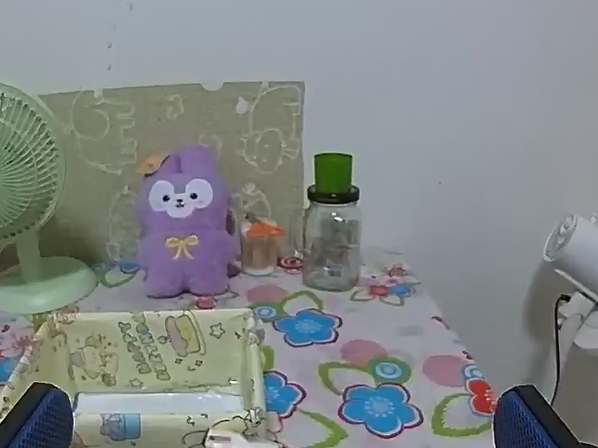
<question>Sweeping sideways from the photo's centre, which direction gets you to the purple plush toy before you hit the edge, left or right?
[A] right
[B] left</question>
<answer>[B] left</answer>
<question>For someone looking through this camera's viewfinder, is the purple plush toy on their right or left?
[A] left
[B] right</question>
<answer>[A] left</answer>
